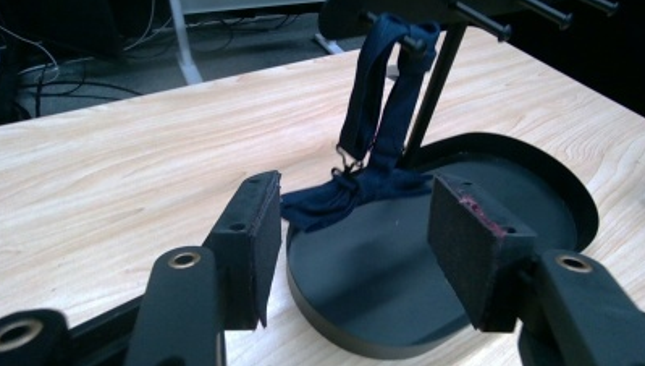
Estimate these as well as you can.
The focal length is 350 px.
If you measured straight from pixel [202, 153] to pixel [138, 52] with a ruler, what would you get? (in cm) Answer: Going straight from pixel [202, 153] to pixel [138, 52] covers 159.5 cm.
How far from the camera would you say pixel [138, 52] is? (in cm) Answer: The image puts pixel [138, 52] at a depth of 163.9 cm.
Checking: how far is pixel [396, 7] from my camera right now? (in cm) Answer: Relative to the camera, pixel [396, 7] sits at a depth of 18.0 cm.
